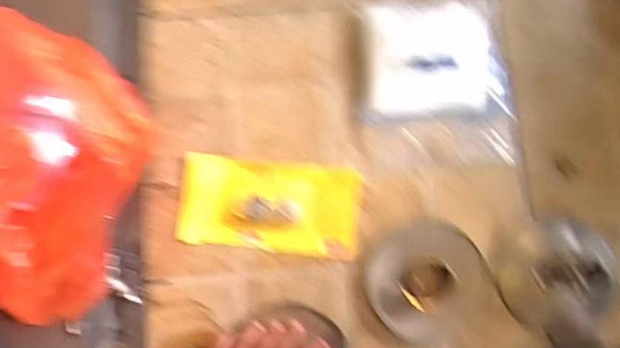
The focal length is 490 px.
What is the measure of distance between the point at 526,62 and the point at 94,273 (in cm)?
50.7

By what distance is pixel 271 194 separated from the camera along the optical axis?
20.51 inches

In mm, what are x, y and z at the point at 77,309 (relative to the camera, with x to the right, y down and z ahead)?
(-223, 131, 479)

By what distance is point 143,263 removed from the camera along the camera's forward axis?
0.518 metres

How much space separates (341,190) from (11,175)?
0.312 metres

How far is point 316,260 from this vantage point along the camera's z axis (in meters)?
0.509

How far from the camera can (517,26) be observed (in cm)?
55.3

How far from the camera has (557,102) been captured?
0.531m

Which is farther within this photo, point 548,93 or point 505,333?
point 548,93

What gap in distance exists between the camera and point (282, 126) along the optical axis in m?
0.544

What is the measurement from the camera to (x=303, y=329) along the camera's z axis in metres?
0.470

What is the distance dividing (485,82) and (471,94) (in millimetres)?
19

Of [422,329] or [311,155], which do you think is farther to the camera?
[311,155]

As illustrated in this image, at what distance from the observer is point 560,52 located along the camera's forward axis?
0.539m

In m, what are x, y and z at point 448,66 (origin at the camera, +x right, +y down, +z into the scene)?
(0.144, -0.112, 0.511)

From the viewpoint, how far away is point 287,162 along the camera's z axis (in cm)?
53.7

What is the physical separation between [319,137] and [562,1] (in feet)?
1.127

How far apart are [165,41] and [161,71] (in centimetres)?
3.8

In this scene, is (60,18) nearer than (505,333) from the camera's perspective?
No

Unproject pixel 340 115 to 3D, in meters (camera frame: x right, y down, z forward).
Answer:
(0.033, -0.064, 0.535)

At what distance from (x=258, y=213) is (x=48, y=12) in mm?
327
